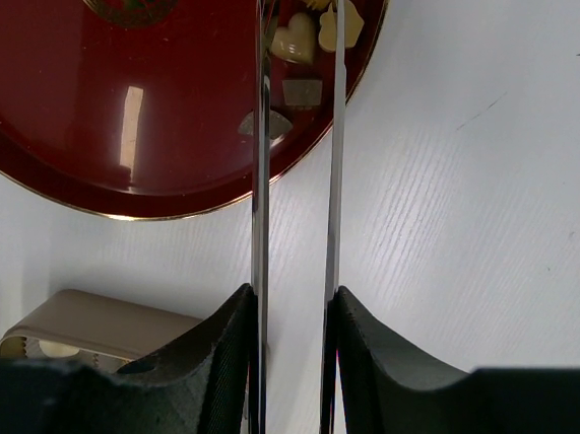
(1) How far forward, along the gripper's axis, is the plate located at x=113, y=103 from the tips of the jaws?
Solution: around 5.9 inches
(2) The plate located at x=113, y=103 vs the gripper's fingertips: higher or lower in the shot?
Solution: higher
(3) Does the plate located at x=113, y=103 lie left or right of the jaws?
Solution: left
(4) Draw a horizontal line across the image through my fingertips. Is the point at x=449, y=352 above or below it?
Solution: below
